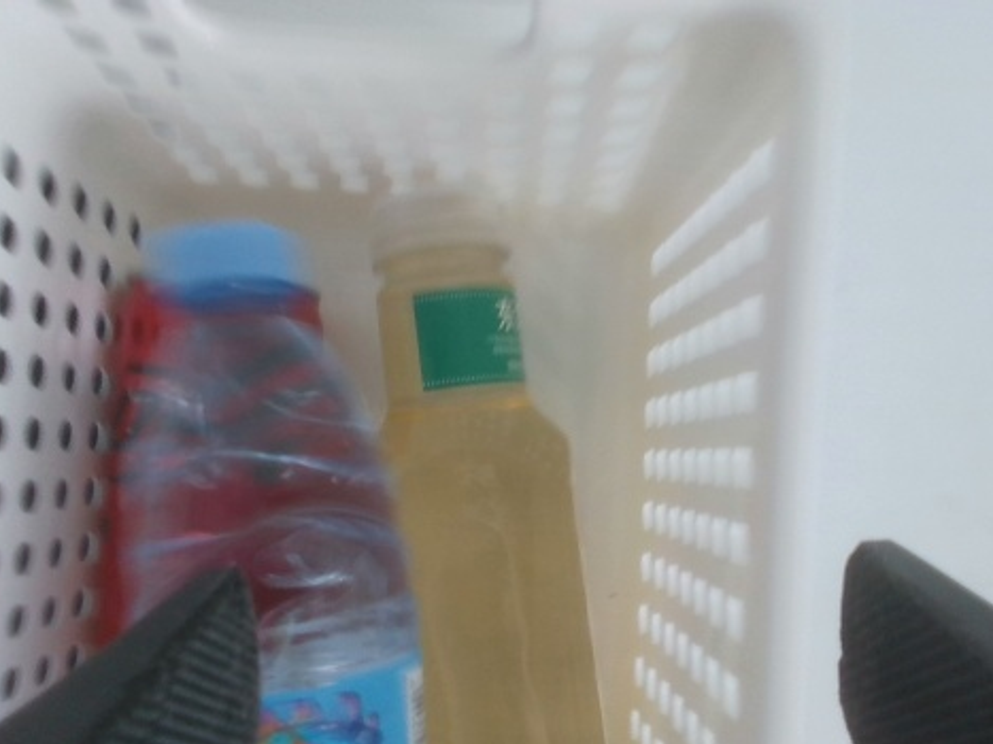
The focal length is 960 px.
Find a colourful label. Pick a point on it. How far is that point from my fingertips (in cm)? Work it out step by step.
Where the fingertips would meet: at (559, 633), depth ≈ 11.9 cm
Colourful label: at (466, 317), depth ≈ 26.0 cm
Forward = object depth - fingertip depth = 26.0 - 11.9 = 14.1 cm
Right of the fingertips ≈ -2.0 cm
Down from the fingertips ≈ -4.9 cm
Total distance = √(forward² + right² + down²) = √(14.1² + (-2.0)² + (-4.9)²) = 15.1 cm
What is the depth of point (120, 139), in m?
0.261
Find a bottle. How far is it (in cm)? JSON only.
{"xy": [475, 449], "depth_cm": 25.8}
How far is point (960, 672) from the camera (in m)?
0.092
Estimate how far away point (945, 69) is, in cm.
33.1
